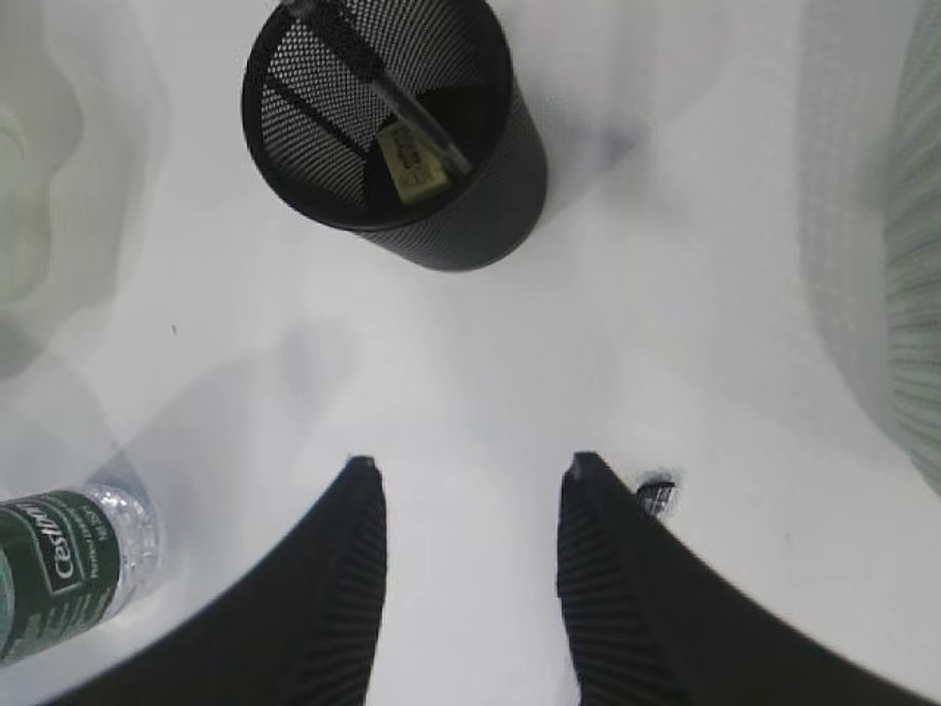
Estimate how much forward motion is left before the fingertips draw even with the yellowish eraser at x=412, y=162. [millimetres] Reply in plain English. The fingertips would draw even with the yellowish eraser at x=412, y=162 after a forward move of 200 mm.
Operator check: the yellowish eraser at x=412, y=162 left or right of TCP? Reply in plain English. Measured against the claw, the yellowish eraser at x=412, y=162 lies left.
